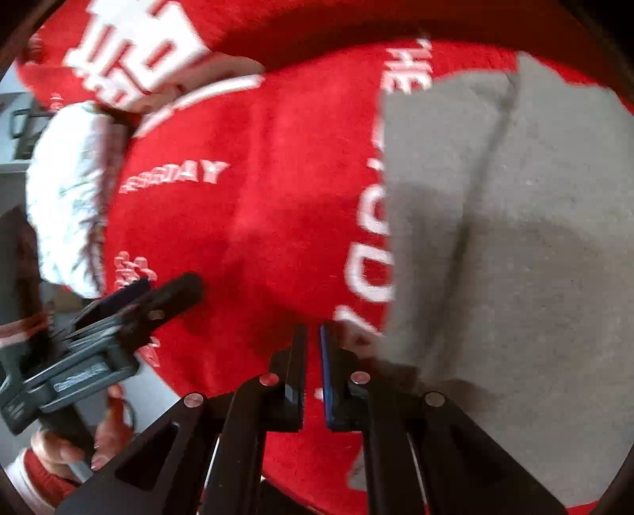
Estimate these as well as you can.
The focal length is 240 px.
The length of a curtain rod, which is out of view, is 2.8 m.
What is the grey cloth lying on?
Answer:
The red fabric with white lettering
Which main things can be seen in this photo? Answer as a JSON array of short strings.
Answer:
["red fabric with white lettering", "grey cloth", "pale patterned fabric", "black gripper jaws", "second black gripper", "person's hand"]
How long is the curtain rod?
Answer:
The curtain rod is 2.8 m long.
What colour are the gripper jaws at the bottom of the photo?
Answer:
The gripper jaws are black.
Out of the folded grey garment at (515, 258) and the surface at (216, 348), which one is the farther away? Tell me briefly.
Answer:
I'd go with the surface at (216, 348).
